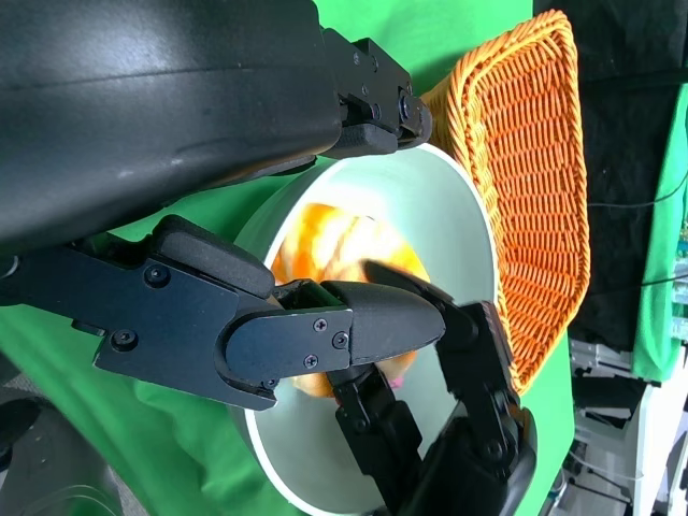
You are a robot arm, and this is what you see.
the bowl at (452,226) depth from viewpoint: 28.9 cm.
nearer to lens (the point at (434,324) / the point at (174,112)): The point at (174,112).
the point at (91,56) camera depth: 5.5 cm.
